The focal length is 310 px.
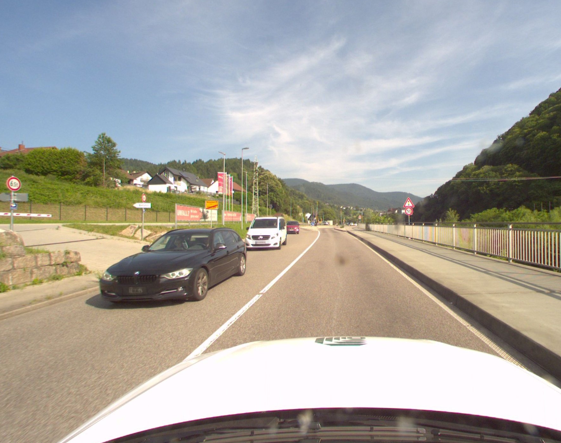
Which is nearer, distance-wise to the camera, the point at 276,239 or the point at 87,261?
the point at 87,261

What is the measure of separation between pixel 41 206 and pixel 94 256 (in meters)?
41.7

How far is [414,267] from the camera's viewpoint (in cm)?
823

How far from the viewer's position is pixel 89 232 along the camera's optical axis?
17.8 m

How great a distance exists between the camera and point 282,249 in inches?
672

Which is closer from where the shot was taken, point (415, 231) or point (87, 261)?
point (87, 261)

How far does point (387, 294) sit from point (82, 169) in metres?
70.1

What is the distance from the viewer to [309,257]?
12.9m

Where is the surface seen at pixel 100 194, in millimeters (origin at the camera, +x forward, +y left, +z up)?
(57714, 28836, 4475)

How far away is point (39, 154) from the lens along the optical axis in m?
69.0

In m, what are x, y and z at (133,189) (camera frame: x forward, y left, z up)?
(69.90, 28.93, 6.40)

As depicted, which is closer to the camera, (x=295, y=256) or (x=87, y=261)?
(x=87, y=261)

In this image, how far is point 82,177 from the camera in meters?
65.3

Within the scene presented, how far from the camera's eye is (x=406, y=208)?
2184 cm

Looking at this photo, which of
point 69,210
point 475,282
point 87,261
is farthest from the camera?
point 69,210

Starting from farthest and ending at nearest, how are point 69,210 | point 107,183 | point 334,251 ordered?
1. point 107,183
2. point 69,210
3. point 334,251

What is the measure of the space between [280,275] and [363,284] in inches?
106

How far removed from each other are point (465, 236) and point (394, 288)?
6.97 meters

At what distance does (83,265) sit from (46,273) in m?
1.45

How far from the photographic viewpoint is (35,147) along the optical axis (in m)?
70.2

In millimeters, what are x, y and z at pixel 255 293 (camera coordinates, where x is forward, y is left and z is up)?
(6790, 444, -1518)

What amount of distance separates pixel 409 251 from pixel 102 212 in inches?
2078

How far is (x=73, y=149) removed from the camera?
67323 millimetres
